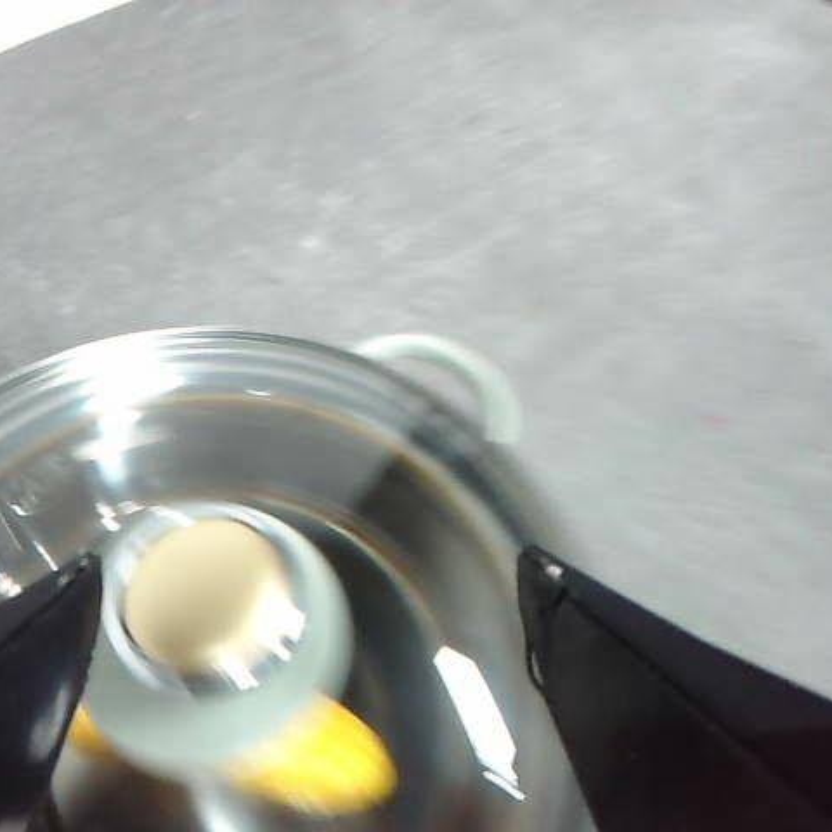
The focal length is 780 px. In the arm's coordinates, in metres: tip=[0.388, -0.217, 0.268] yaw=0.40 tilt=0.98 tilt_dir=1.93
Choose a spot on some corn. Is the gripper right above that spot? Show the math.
Corn: pixel (325, 763)
Where the gripper would land: (293, 711)
Error right in the picture ≈ 0.013 m
Error up in the picture ≈ 0.006 m (as if seen from straight overhead; perspective puts the point's pixel below the landing spot)
Picture right, in the arm's axes = (cos(yaw), sin(yaw)) = (cos(0.40), sin(0.40)) = (0.921, 0.389)
Picture up, in the arm's axes = (-sin(yaw), cos(yaw)) = (-0.389, 0.921)
Move = error right × picture right + error up × picture up = 0.013 × (0.921, 0.389) + 0.006 × (-0.389, 0.921) = (0.010, 0.011) m
Goal = tip + move = (0.388, -0.217) + (0.010, 0.011) = (0.398, -0.206) m
Length of the move = √(0.010² + 0.011²) = 0.015 m
Lined up (within 0.02 m)? 0.015 < 0.02, so yes
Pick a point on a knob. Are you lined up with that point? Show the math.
Knob: pixel (214, 633)
Where the gripper would land: (293, 711)
Error right in the picture ≈ -0.020 m
Error up in the picture ≈ 0.012 m
Picture right, in the arm's axes = (cos(yaw), sin(yaw)) = (cos(0.40), sin(0.40)) = (0.921, 0.389)
Picture up, in the arm's axes = (-sin(yaw), cos(yaw)) = (-0.389, 0.921)
Move = error right × picture right + error up × picture up = -0.020 × (0.921, 0.389) + 0.012 × (-0.389, 0.921) = (-0.023, 0.003) m
Goal = tip + move = (0.388, -0.217) + (-0.023, 0.003) = (0.365, -0.214) m
Length of the move = √((-0.023)² + 0.003²) = 0.023 m
Lined up (within 0.02 m)? 0.023 ≥ 0.02, so no
